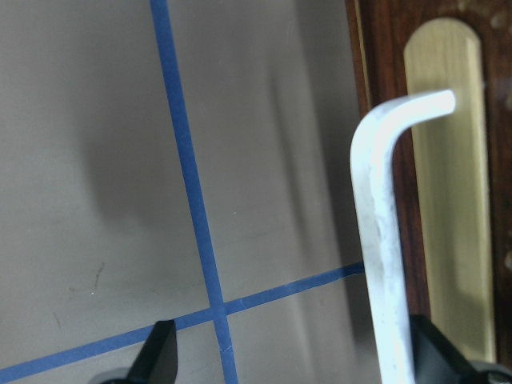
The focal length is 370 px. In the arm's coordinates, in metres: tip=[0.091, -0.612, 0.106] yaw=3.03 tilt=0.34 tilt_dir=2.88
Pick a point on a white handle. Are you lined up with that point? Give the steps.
White handle: at (379, 131)
Going straight down, the gripper lands at: (225, 251)
Offset right in the image ~ 0.023 m
Offset up in the image ~ 0.082 m
Image right, in the arm's axes = (cos(yaw), sin(yaw)) = (cos(3.03), sin(3.03)) = (-0.994, 0.111)
Image up, in the arm's axes = (-sin(yaw), cos(yaw)) = (-0.111, -0.994)
Move = offset right * image right + offset up * image up = 0.023 * (-0.994, 0.111) + 0.082 * (-0.111, -0.994) = (-0.032, -0.079) m
Goal = tip + move = (0.091, -0.612) + (-0.032, -0.079) = (0.059, -0.691) m
Length of the move = sqrt((-0.032)**2 + (-0.079)**2) = 0.085 m
Lined up (within 0.02 m)? 0.085 >= 0.02, so no
